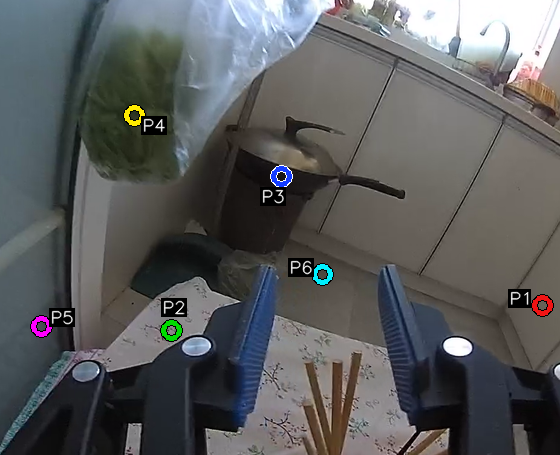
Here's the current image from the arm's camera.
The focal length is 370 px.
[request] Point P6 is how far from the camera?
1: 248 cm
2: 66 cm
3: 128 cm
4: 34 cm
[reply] 3: 128 cm
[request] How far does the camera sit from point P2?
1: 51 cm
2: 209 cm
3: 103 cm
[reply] 1: 51 cm
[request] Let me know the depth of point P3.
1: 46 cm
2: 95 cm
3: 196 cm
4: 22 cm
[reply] 2: 95 cm
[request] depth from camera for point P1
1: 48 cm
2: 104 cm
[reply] 2: 104 cm
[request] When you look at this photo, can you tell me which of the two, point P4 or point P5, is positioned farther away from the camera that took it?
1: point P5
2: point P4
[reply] 1: point P5
